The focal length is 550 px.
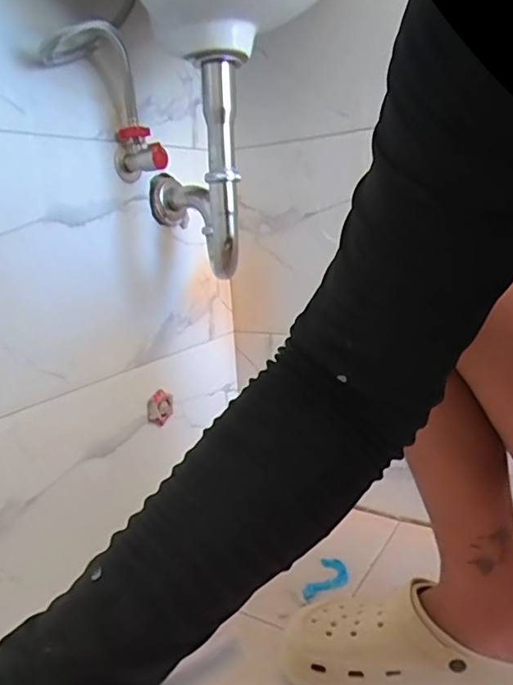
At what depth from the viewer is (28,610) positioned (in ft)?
2.059

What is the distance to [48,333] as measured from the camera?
659mm

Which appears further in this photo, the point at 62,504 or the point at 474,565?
the point at 62,504

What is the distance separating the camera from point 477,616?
1.762 feet

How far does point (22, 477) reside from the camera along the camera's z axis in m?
0.633

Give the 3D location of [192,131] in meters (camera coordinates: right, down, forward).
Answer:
(-0.091, -0.304, 0.802)

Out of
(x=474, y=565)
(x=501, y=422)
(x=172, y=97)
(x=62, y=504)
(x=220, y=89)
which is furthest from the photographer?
(x=172, y=97)

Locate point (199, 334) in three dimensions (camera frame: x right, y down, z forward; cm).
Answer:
(-9.0, -1.2, 87.6)

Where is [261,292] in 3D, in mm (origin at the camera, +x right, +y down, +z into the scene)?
(7, -82, 904)

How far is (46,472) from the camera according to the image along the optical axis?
658 millimetres

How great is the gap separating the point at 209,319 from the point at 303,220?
0.698ft

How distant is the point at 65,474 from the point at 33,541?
0.267ft

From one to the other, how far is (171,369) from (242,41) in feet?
1.458

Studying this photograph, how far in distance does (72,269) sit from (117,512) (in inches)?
12.88

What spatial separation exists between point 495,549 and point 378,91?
619mm

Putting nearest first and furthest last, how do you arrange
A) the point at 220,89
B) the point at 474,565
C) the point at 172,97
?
the point at 474,565
the point at 220,89
the point at 172,97

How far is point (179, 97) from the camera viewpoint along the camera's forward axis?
77.5cm

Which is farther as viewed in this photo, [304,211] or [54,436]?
[304,211]

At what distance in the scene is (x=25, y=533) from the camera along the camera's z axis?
25.10 inches

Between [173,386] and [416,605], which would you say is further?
[173,386]

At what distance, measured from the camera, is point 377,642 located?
0.557m

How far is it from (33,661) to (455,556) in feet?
1.417

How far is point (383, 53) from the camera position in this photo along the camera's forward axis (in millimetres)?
782
